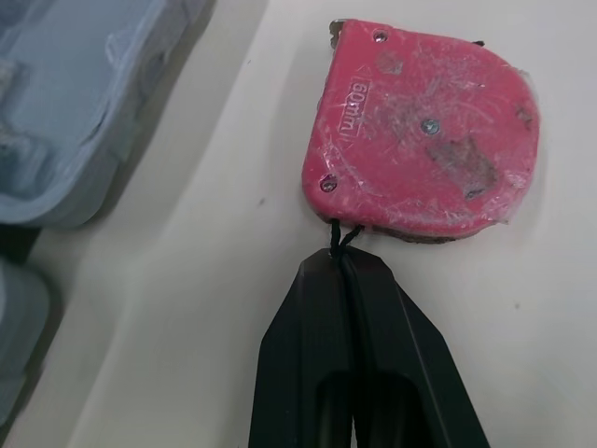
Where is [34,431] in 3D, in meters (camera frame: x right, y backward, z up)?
(-0.071, -0.097, -0.055)

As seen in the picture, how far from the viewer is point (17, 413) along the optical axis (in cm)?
9.9

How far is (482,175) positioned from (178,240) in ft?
0.274

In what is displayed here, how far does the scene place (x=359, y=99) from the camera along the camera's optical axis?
0.096 metres

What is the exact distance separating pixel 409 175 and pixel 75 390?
105 millimetres

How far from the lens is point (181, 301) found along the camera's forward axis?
10.3 centimetres

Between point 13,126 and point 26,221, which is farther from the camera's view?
point 13,126

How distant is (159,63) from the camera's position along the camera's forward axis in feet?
0.369

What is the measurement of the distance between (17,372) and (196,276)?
0.162ft

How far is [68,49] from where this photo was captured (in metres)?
0.123

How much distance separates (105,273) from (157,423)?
0.044 meters

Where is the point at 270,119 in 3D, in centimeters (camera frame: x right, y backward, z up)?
(-1.0, -11.6, 3.3)

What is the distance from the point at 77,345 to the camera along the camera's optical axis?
10.2 cm

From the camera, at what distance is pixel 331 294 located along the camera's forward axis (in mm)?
74

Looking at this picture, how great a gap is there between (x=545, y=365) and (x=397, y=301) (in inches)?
1.88

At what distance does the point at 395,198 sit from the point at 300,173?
0.106ft

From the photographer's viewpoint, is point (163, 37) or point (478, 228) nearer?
point (478, 228)

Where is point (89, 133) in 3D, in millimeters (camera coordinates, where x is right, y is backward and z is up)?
(-54, -93, 23)

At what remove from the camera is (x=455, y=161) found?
9.0 cm

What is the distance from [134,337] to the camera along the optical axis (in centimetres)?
10.1
